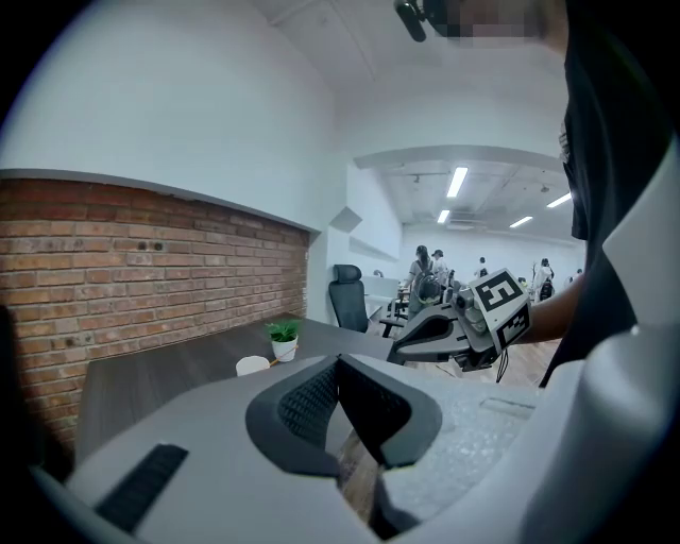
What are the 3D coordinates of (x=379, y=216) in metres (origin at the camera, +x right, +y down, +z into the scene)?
(0.781, -1.086, 2.958)

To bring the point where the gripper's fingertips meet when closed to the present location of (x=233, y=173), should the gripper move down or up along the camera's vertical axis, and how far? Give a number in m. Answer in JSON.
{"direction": "up", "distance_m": 0.525}

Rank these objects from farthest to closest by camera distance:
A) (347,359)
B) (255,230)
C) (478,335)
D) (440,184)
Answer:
(440,184), (255,230), (478,335), (347,359)

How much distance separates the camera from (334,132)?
133.7 cm

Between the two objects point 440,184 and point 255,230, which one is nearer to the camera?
point 255,230

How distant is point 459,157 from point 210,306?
2099 millimetres

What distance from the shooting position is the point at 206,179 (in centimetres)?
51.0

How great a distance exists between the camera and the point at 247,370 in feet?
1.353

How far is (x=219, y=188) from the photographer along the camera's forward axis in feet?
1.873

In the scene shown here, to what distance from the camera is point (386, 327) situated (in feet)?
4.815

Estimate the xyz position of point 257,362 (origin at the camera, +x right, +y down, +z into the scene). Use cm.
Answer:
(-26.7, 29.6, 45.0)

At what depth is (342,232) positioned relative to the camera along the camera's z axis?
151.4cm

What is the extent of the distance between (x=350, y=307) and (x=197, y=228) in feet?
3.929

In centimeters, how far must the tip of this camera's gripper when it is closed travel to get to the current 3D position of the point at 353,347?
71.3

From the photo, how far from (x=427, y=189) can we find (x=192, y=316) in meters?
4.618

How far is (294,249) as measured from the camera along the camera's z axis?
123.8cm

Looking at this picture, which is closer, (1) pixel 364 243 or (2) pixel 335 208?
(2) pixel 335 208

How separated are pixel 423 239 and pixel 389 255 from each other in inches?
96.51

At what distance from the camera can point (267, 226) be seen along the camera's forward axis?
98.9 centimetres

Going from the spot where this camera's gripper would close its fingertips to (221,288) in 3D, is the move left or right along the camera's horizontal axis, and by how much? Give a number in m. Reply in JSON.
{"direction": "left", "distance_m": 0.643}

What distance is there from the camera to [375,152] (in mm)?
1181

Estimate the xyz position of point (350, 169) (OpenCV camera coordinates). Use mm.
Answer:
(92, -889, 1245)

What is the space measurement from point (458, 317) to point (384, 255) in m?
3.605

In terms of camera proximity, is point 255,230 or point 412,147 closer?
point 255,230

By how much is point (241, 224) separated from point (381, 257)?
3.477 m

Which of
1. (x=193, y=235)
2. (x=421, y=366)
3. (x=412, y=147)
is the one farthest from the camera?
(x=421, y=366)

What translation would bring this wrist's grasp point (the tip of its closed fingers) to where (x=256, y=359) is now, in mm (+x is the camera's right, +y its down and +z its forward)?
(-279, 233, 343)
